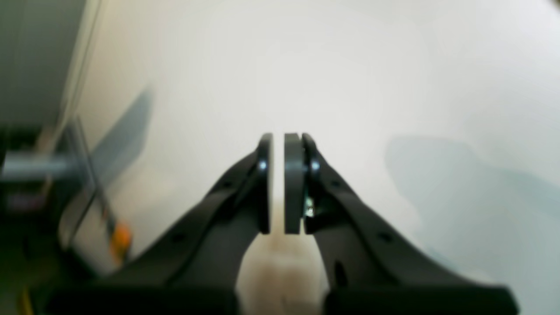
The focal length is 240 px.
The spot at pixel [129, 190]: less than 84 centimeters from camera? Yes.
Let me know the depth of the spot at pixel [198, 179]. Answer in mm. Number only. 317
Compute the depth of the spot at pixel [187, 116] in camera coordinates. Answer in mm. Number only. 322
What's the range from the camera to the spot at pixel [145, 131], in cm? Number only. 37
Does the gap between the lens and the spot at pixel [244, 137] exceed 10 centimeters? Yes.
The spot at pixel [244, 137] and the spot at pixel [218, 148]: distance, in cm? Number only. 4
